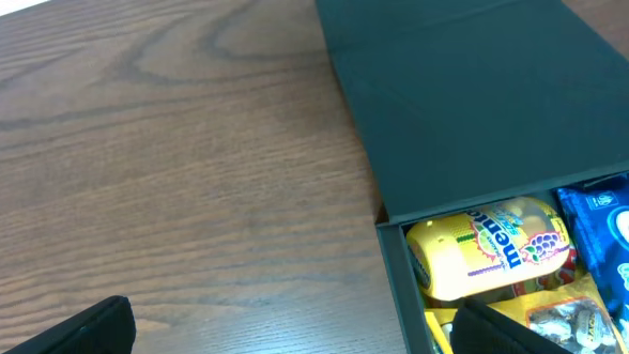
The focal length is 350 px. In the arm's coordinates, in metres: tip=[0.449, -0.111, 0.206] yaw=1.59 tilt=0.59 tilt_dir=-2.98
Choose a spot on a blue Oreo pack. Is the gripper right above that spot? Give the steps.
Blue Oreo pack: at (594, 202)
Where the gripper would land: (310, 263)
Gap right in the picture ≈ 0.206 m
Gap up in the picture ≈ 0.050 m
Picture right, in the arm's axes = (cos(yaw), sin(yaw)) = (cos(1.59), sin(1.59)) = (-0.019, 1.000)
Picture up, in the arm's axes = (-sin(yaw), cos(yaw)) = (-1.000, -0.019)
Move = gap right × picture right + gap up × picture up = 0.206 × (-0.019, 1.000) + 0.050 × (-1.000, -0.019) = (-0.054, 0.205) m
Target = tip + move = (0.449, -0.111) + (-0.054, 0.205) = (0.395, 0.094) m
Distance to move = √((-0.054)² + 0.205²) = 0.212 m
Lined up (within 0.02 m)? 0.212 ≥ 0.02, so no
